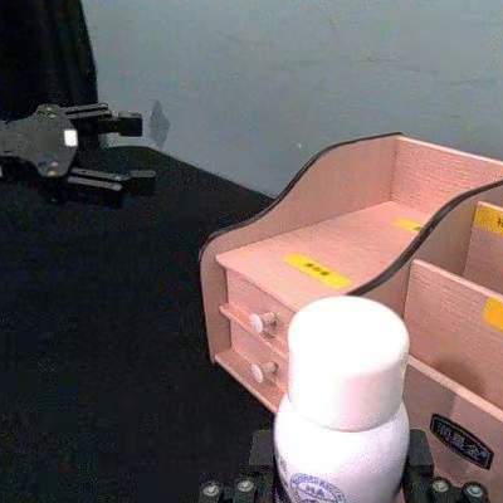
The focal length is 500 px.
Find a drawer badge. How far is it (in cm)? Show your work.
Pixel: (454, 436)
Opposite edges: (432, 423), (491, 460)
Span in the image = √((491 − 432)² + (460 − 423)²) = 70 px
Real span ≈ 2.8 cm
Depth = focal length × real span / span in the image = 500 × 2.8 / 70 = 20.0 cm
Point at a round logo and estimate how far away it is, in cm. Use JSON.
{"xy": [317, 498], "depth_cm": 13.7}
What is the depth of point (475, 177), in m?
0.351
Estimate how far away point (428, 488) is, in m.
0.139
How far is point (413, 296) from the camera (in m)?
0.279
